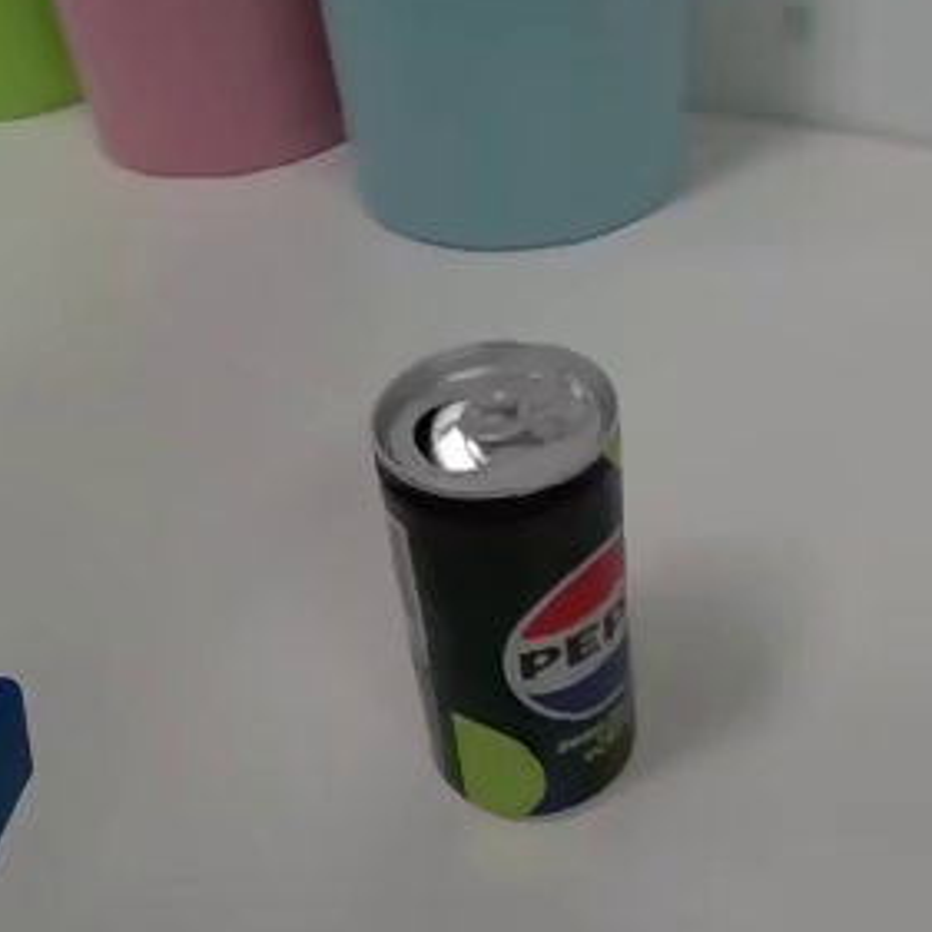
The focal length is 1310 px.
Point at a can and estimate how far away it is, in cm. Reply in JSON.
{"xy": [509, 582], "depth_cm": 26.4}
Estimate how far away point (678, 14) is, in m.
0.532
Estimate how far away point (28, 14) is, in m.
0.676
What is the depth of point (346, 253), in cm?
54.3
